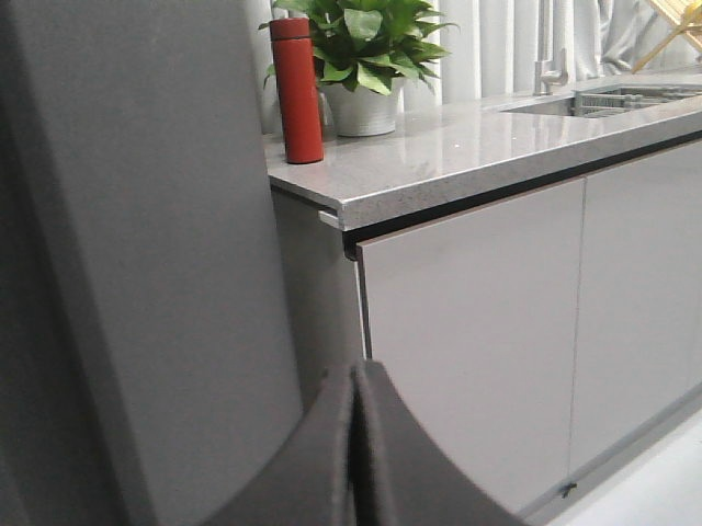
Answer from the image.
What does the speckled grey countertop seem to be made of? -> It seems to be made of polished stone or a stone-like material.
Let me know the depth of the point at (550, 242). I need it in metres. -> 1.02
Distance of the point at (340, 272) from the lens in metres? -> 0.81
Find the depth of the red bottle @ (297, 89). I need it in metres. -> 0.91
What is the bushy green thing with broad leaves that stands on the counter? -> A potted plant
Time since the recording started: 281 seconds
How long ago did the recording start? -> 281 seconds ago
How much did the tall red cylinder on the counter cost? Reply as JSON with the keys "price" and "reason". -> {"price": null, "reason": "The photo doesn't show what it cost, so I can't tell."}
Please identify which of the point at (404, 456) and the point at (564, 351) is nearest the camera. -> point at (404, 456)
